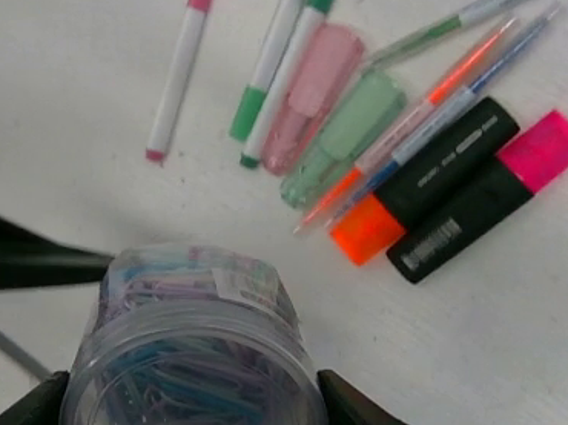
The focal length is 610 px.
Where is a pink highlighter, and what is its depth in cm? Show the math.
Pixel: (333, 54)
Endpoints: (274, 174), (348, 27)
Size in the image = sqrt((348 - 274)^2 + (174 - 27)^2) = 165 px
True size: about 8.6 cm
Distance = focal length * true size / size in the image = 610 * 8.6 / 165 = 31.8 cm
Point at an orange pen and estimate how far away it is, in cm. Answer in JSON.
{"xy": [484, 52], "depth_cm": 29.6}
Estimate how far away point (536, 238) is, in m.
0.300
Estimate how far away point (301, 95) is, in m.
0.329
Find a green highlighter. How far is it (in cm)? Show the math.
Pixel: (375, 103)
Endpoints: (285, 201), (394, 80)
Size in the image = sqrt((394 - 285)^2 + (201 - 80)^2) = 163 px
True size: about 8.5 cm
Distance = focal length * true size / size in the image = 610 * 8.5 / 163 = 31.8 cm
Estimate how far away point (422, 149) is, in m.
0.311
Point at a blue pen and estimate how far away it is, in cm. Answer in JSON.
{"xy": [459, 103], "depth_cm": 30.1}
